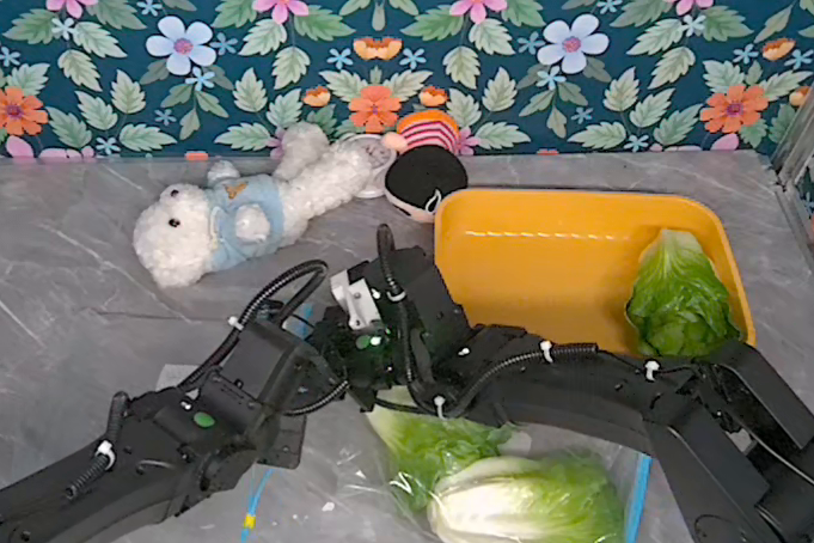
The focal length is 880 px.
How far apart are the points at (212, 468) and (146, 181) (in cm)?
66.7
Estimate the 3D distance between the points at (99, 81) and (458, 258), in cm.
52.5
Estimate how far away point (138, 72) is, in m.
1.158
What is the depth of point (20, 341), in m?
1.043
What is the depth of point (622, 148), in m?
1.249
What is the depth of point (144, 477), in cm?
56.2
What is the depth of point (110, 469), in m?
0.552
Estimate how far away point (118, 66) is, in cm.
114.5
